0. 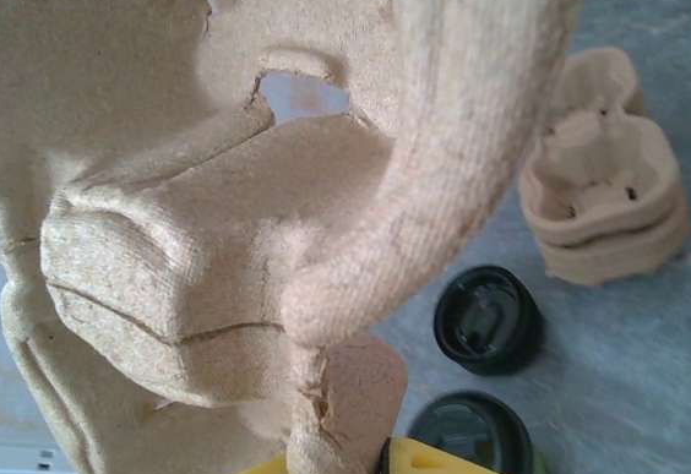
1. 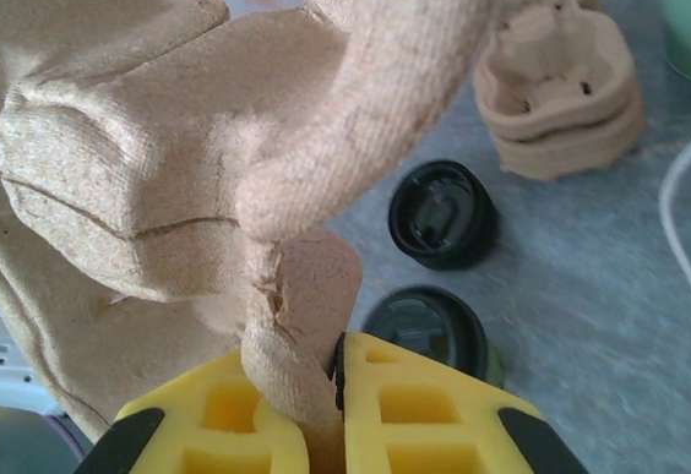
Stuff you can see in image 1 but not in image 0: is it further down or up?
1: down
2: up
1
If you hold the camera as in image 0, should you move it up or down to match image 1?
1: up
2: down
2
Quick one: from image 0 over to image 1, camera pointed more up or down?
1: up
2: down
2
